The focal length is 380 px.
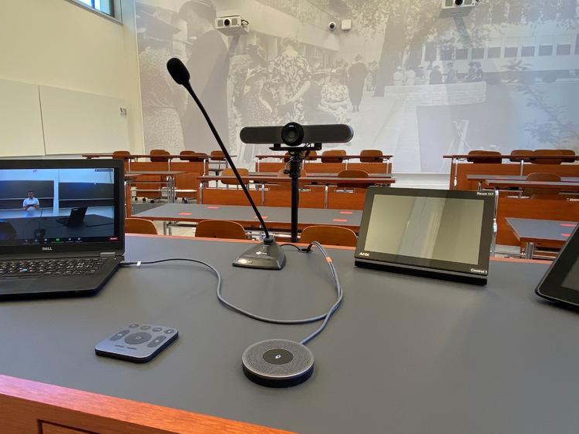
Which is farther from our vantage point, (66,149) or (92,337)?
(66,149)

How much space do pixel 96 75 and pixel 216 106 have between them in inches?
96.8

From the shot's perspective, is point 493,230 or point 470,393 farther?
point 493,230

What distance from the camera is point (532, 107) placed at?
6686 millimetres

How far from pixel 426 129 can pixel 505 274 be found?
6.65m

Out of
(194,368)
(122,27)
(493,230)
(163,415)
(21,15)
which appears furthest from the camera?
(122,27)

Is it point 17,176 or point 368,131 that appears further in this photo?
point 368,131

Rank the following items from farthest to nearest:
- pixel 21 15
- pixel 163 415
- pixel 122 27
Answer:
pixel 122 27, pixel 21 15, pixel 163 415

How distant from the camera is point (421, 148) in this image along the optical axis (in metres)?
7.17

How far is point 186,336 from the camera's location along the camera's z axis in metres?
0.62

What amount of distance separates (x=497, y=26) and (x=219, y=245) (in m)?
7.31

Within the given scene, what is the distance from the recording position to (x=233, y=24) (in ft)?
24.2

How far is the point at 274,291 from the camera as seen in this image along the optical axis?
829mm

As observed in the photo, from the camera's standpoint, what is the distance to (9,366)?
53 centimetres

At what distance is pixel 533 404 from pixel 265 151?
7394 millimetres

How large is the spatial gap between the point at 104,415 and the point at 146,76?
29.5 ft

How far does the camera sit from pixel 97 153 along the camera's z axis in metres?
7.40

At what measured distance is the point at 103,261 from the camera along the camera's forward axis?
0.95 meters

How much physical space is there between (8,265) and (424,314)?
0.95m

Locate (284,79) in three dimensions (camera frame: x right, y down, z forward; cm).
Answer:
(-12, -268, 751)

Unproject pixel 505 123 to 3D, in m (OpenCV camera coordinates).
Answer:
(3.69, -1.60, 6.81)

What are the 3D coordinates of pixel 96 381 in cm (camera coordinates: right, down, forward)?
(-26, 22, 50)

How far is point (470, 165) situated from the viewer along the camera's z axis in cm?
567
